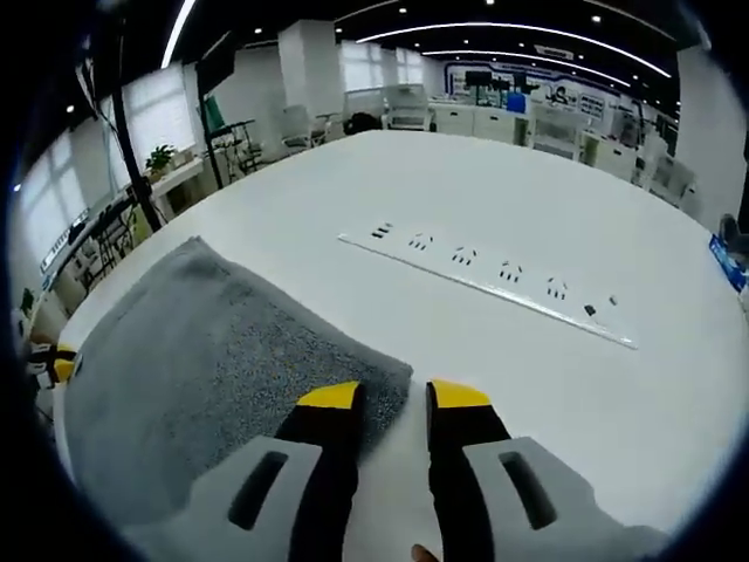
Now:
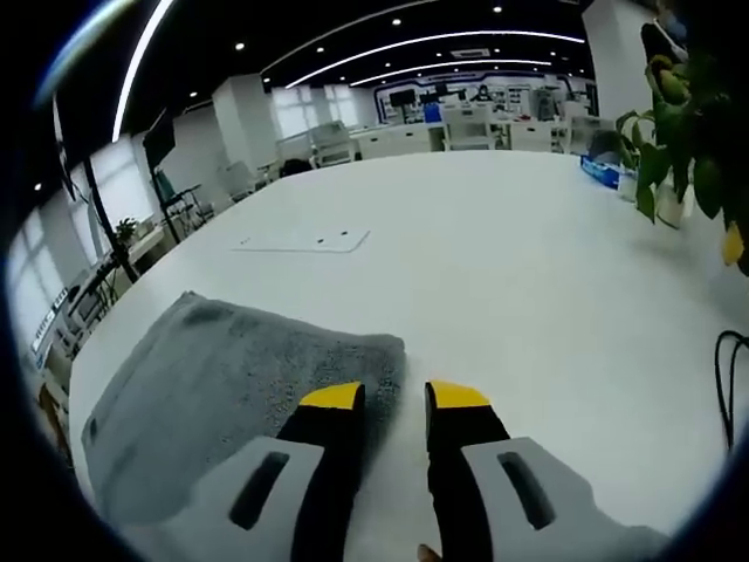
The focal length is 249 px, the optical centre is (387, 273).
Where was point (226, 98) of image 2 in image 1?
[293, 41]
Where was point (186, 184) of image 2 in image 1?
[238, 117]
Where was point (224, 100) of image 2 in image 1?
[290, 41]
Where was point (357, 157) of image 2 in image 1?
[432, 128]
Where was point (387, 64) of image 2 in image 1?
[466, 41]
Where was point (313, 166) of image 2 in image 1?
[383, 126]
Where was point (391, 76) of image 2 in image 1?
[467, 54]
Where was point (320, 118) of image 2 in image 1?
[386, 79]
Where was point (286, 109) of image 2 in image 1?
[353, 63]
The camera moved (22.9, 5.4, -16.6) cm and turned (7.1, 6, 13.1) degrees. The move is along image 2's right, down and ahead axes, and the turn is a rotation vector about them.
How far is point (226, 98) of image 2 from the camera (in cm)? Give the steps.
In image 1: (293, 41)
Lens distortion: too large to triangulate
Depth by eye ≈ 284.8 cm
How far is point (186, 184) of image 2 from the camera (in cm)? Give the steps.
In image 1: (238, 117)
Lens distortion: too large to triangulate
Depth by eye ≈ 323.2 cm
